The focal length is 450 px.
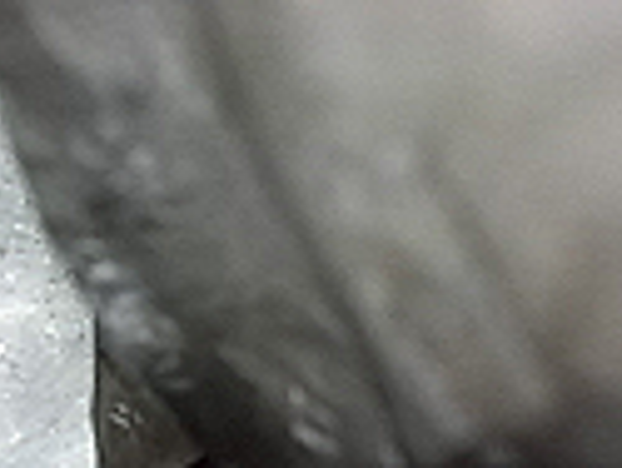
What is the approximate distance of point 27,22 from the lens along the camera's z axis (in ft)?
0.410

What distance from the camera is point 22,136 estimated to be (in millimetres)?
141

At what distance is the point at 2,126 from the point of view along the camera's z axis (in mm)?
152

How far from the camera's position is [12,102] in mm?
151

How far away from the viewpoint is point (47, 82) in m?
0.124

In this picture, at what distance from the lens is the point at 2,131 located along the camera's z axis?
15.1 cm
